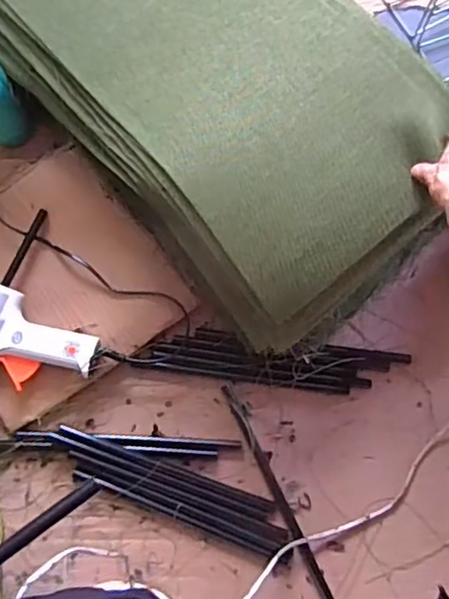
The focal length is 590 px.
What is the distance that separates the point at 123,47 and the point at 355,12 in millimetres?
284

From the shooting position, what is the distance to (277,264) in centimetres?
63.5

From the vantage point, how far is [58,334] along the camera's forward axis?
0.73 m

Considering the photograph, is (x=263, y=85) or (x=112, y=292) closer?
(x=263, y=85)

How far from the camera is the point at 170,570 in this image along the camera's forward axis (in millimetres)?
709

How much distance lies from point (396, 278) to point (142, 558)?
0.45m

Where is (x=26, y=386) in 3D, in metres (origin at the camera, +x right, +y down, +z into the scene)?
(-0.240, 0.104, 0.733)

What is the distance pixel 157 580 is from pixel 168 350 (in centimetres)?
25.7

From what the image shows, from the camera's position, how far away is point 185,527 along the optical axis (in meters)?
0.72

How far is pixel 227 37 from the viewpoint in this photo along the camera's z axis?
68.1 cm

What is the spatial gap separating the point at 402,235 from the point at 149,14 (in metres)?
0.41

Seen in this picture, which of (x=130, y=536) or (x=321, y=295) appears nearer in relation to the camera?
(x=321, y=295)

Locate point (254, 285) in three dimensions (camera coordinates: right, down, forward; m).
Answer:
(0.032, -0.016, 0.630)

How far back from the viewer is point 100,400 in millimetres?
739

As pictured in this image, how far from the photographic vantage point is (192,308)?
0.74 metres

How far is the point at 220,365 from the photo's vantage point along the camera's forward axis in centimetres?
74.9

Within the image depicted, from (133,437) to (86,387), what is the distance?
0.08m

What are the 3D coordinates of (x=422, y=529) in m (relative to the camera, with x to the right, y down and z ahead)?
(0.228, 0.262, 0.710)

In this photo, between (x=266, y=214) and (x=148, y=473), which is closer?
(x=266, y=214)

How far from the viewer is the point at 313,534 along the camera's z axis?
0.71 metres

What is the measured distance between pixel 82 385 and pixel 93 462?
0.09 m
